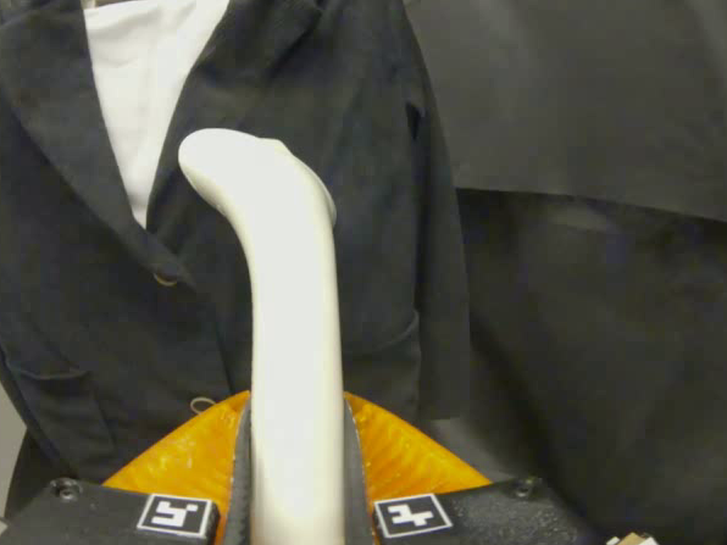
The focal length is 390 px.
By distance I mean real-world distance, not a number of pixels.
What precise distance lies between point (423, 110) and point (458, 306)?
0.618 feet

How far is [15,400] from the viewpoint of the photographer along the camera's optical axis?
0.246 metres

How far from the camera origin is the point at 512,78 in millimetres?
461

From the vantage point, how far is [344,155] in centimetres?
24.7

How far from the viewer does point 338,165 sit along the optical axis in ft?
0.810

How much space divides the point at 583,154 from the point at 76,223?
0.534 metres

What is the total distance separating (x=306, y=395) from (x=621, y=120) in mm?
479

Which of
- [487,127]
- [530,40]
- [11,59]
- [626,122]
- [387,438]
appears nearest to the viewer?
[387,438]

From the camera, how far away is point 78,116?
175 mm

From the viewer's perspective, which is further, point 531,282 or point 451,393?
point 531,282

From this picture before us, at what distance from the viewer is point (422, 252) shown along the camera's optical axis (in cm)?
30.7

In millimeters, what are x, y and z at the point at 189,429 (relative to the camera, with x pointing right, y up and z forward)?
(-52, -58, 106)

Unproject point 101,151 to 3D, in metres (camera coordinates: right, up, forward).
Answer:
(-0.154, 0.081, 0.186)

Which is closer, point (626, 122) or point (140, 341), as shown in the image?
point (140, 341)

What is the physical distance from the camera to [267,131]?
225 millimetres

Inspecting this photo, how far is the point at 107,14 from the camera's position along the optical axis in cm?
17.2

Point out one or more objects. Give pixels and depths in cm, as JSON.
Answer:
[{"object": "white shirt", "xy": [148, 76], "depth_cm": 19.9}, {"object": "dark jacket", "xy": [205, 251], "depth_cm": 23.8}]

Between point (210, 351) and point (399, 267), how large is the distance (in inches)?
5.86
